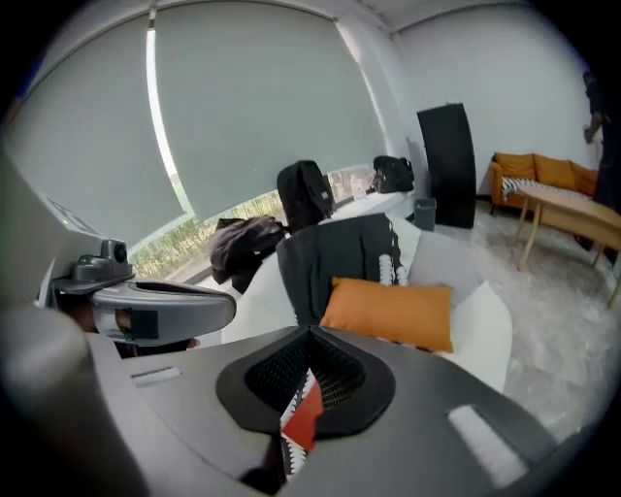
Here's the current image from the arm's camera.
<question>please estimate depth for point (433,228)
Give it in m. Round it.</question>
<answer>0.96 meters.</answer>
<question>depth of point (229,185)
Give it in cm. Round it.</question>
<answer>Roughly 65 centimeters from the viewpoint.</answer>
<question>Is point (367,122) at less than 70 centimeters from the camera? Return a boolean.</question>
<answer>False</answer>
